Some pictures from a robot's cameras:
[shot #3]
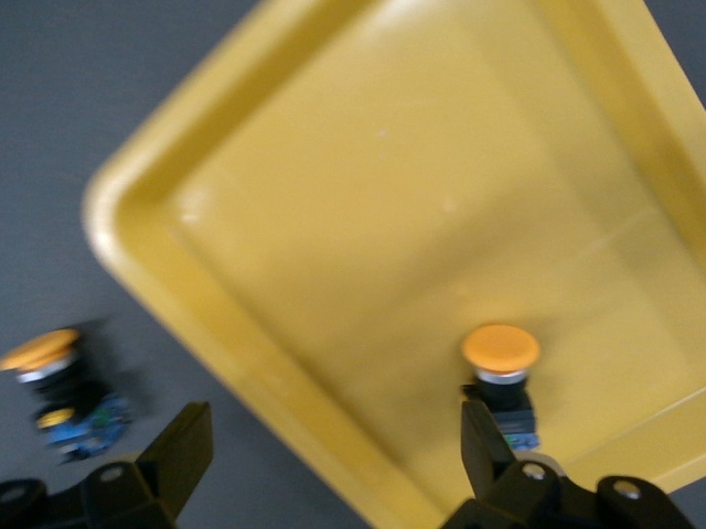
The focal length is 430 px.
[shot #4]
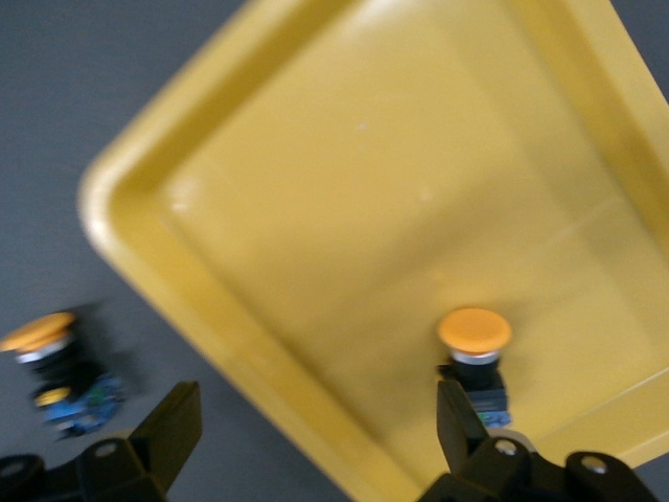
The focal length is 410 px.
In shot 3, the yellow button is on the right.
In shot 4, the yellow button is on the right.
